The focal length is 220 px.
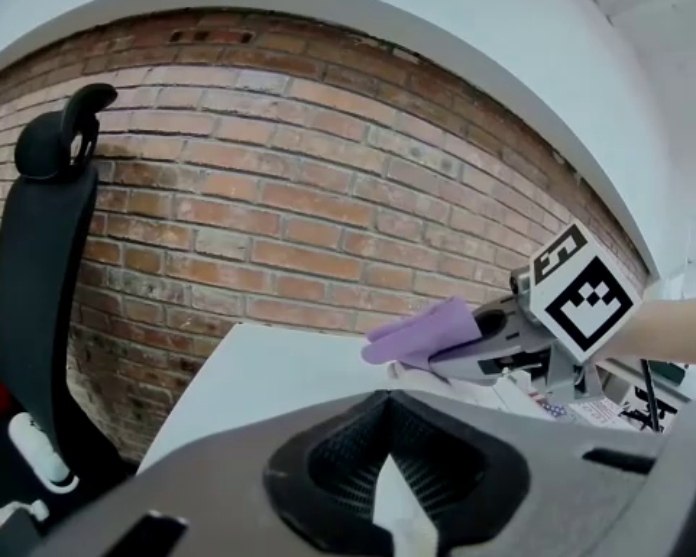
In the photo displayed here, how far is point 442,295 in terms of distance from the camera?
0.527 meters

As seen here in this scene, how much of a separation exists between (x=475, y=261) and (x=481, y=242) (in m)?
0.054

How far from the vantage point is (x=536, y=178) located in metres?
0.503

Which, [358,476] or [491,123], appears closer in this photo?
[358,476]

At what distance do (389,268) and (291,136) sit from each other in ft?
1.154

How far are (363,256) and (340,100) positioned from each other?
0.347m

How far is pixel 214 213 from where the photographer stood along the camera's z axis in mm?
413

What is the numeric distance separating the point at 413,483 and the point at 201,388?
291 mm

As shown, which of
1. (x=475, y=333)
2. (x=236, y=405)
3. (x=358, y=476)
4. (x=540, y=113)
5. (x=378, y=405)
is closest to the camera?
(x=358, y=476)

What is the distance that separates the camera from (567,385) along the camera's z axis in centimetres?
11.2

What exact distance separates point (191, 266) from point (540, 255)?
1.878 feet

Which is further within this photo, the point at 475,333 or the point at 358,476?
the point at 475,333

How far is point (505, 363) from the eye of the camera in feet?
0.501

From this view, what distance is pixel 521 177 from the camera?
1.624 ft

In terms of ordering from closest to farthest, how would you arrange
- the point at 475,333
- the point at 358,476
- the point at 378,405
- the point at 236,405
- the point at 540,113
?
the point at 358,476 < the point at 378,405 < the point at 475,333 < the point at 236,405 < the point at 540,113

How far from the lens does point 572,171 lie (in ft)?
1.703

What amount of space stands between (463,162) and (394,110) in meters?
0.212

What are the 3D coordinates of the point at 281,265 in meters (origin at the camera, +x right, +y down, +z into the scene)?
(-0.138, -0.027, 0.453)

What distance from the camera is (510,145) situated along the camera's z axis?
0.469 meters

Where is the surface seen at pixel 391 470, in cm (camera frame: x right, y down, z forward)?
(3.8, 20.1, 18.0)

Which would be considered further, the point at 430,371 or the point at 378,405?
the point at 430,371

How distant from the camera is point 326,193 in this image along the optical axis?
0.438 meters

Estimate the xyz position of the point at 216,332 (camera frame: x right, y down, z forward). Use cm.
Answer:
(-29.7, 11.6, 45.8)
